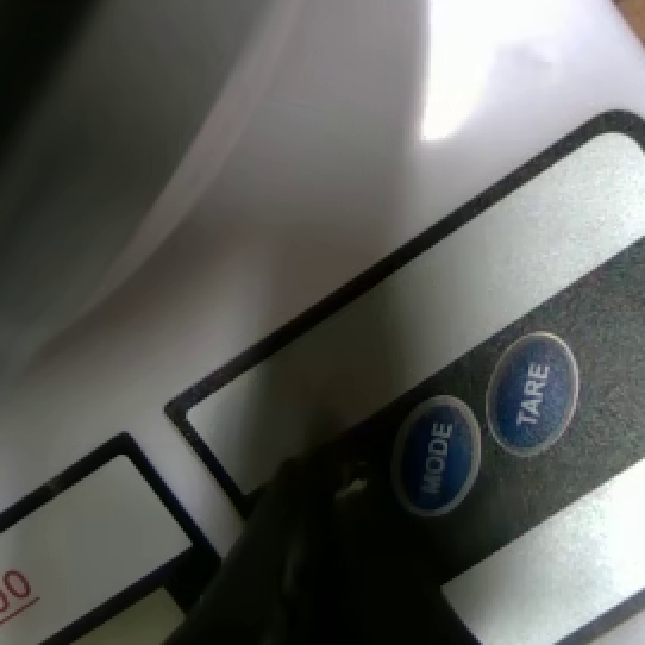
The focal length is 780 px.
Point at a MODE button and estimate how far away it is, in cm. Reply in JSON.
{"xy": [434, 455], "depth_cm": 9.6}
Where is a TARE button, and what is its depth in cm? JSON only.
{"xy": [529, 393], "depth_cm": 9.6}
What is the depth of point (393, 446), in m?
0.097
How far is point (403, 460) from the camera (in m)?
0.097
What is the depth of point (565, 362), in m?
0.095
